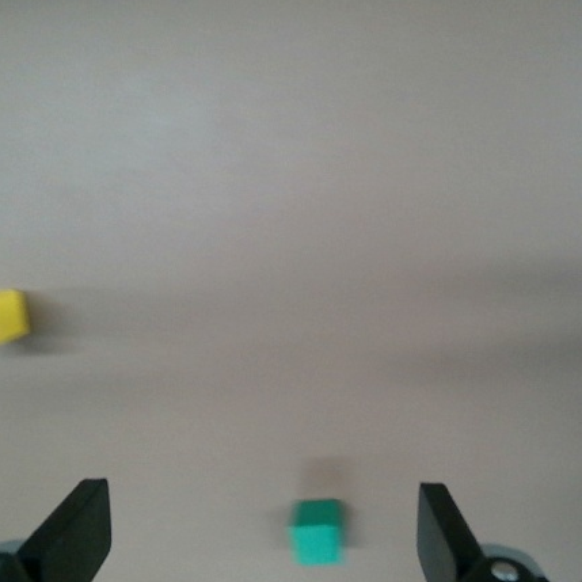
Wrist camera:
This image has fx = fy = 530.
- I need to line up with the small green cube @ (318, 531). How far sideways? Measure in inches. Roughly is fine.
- Probably 1 in right.
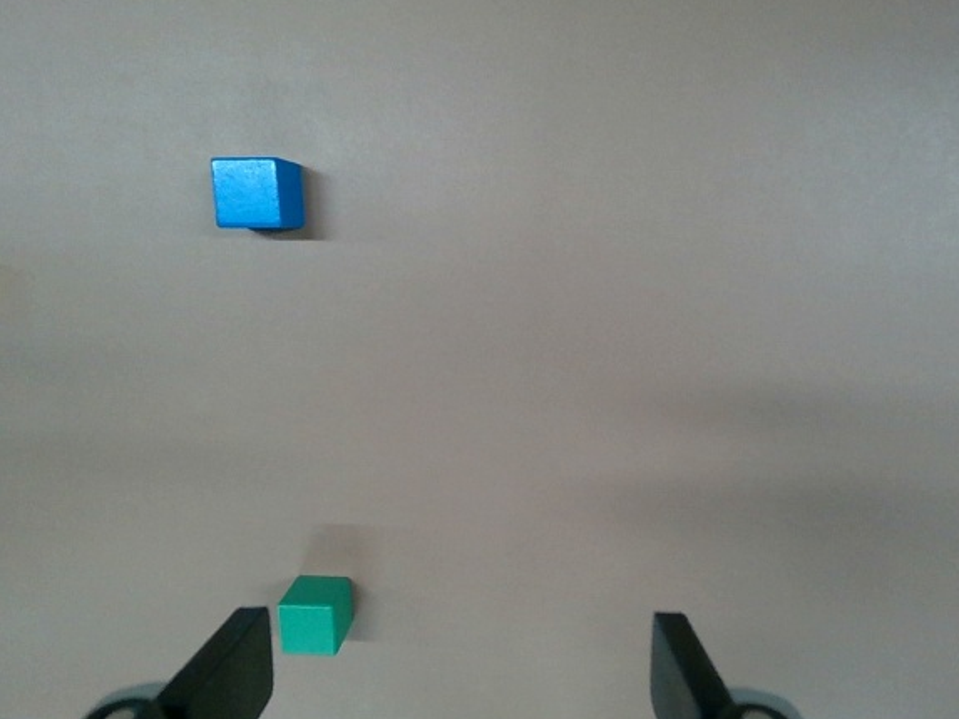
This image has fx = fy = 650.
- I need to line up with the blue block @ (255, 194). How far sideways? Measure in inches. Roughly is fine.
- Probably 7 in left.
